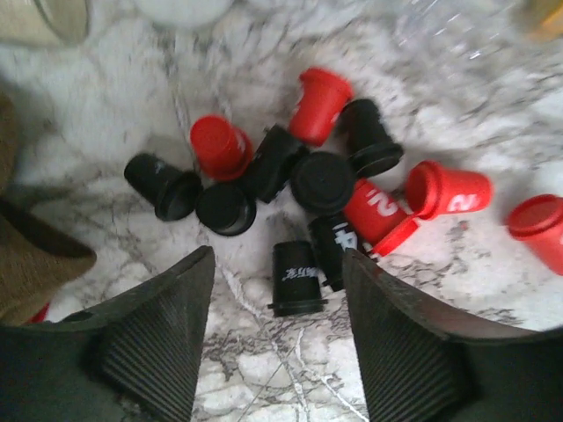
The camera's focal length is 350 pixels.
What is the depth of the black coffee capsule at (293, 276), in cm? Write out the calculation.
True size ≈ 4.2 cm
Edge pixels: (290, 241), (298, 314)
Size in pixels = √((298 - 290)² + (314 - 241)²) = 73 px
Distance = focal length · true size / size in pixels = 350 · 4.2 / 73 = 20.1 cm
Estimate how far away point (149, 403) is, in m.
0.079
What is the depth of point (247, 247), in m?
0.228
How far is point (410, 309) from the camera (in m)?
0.082
